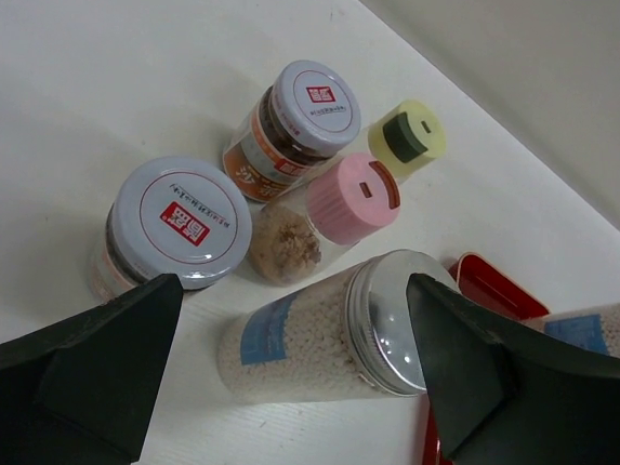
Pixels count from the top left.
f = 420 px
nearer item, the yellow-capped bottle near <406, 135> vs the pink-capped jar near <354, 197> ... the pink-capped jar
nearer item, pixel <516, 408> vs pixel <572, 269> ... pixel <516, 408>
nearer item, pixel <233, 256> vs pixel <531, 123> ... pixel <233, 256>
